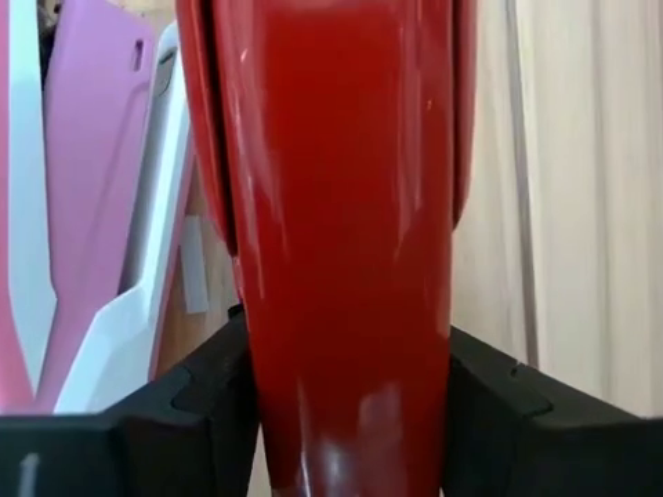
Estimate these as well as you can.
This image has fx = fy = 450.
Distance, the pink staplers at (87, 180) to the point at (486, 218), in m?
approximately 0.142 meters

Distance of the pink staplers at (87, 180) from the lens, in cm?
approximately 13.5 centimeters

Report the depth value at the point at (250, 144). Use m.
approximately 0.060 meters

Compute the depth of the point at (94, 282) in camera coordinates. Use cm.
approximately 13.6 centimeters

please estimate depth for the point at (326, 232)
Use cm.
approximately 6.3 centimeters

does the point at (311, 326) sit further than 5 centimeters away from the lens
yes

